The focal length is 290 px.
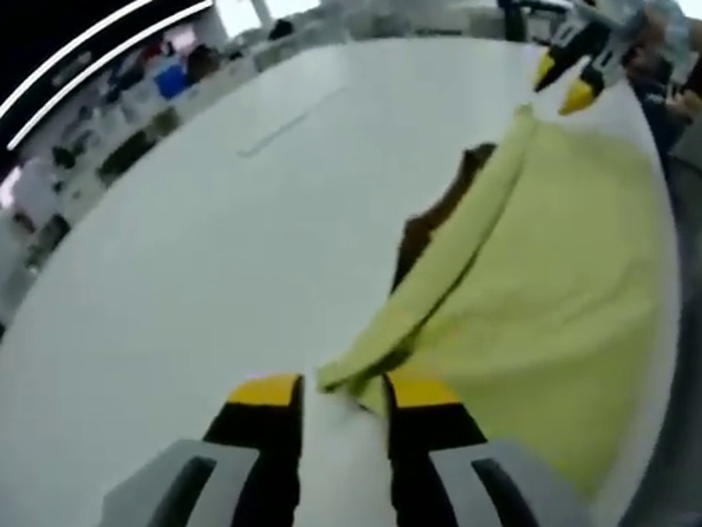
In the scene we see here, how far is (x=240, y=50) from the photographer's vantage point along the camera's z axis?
191.3 cm

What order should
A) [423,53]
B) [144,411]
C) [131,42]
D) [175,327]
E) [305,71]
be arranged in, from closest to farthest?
[144,411], [175,327], [423,53], [305,71], [131,42]

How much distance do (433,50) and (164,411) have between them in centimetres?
86.1

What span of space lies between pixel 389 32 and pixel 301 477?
3758 millimetres

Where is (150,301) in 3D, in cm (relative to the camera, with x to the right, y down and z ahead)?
(-22.9, 4.6, 28.0)

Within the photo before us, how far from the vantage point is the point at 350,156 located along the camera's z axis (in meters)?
0.341

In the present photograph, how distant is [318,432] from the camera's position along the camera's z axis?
16.1 centimetres

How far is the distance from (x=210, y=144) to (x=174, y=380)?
1.652 ft

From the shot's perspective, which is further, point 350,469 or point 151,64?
point 151,64

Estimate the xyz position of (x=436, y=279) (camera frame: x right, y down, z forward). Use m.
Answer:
(0.059, 0.011, 0.198)

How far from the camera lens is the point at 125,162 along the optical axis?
2184mm

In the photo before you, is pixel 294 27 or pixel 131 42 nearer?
pixel 294 27

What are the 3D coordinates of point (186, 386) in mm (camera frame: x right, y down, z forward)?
(-135, 103, 201)

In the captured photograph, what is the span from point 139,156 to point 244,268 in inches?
120.40

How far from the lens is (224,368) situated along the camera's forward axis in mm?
206

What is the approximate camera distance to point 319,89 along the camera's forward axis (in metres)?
0.557

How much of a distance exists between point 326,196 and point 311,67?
0.689 metres

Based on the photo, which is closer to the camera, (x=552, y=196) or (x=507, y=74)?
(x=552, y=196)

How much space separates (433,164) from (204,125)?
669mm

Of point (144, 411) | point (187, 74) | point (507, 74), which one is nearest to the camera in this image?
point (144, 411)

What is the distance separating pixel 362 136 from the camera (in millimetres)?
366

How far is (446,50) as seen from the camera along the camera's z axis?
1.867 feet

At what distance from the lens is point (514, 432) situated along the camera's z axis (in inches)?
4.91
